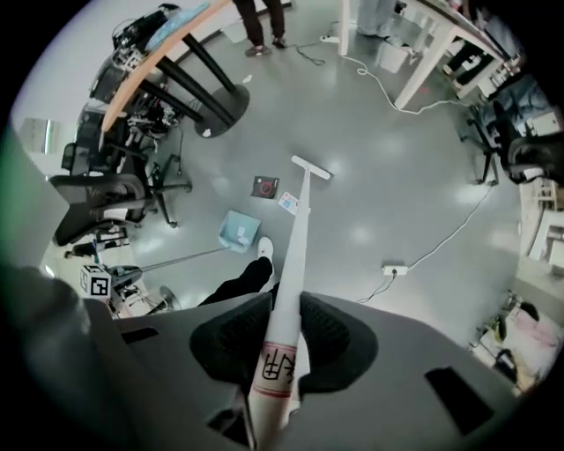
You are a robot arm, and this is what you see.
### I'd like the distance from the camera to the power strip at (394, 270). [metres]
0.717m.

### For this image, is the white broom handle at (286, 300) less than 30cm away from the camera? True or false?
True.

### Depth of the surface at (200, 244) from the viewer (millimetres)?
1045mm.

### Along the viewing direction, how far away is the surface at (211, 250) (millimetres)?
1025mm.

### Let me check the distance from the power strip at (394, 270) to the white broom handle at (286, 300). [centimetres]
98.6cm.

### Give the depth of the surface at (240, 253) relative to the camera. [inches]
38.1in.

